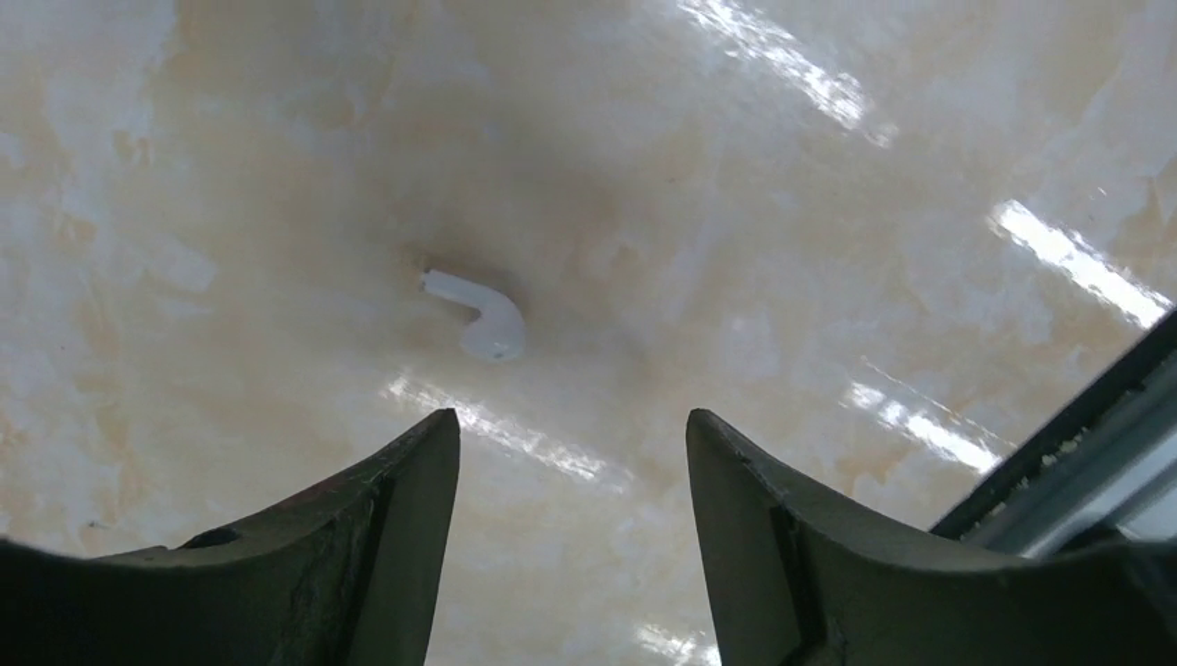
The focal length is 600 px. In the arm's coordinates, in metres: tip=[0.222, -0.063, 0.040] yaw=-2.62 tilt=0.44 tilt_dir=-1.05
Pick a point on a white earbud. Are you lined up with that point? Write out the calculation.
White earbud: pixel (492, 339)
Spot straight below the gripper: (574, 367)
Error right in the image ~ -0.023 m
Error up in the image ~ 0.010 m
Image right, in the arm's axes = (cos(yaw), sin(yaw)) = (cos(-2.62), sin(-2.62)) = (-0.867, -0.498)
Image up, in the arm's axes = (-sin(yaw), cos(yaw)) = (0.498, -0.867)
Move = error right * image right + error up * image up = -0.023 * (-0.867, -0.498) + 0.010 * (0.498, -0.867) = (0.025, 0.003) m
Goal = tip + move = (0.222, -0.063) + (0.025, 0.003) = (0.247, -0.060) m
Length of the move = sqrt(0.025**2 + 0.003**2) = 0.025 m
Lined up (within 0.02 m)? 0.025 >= 0.02, so no
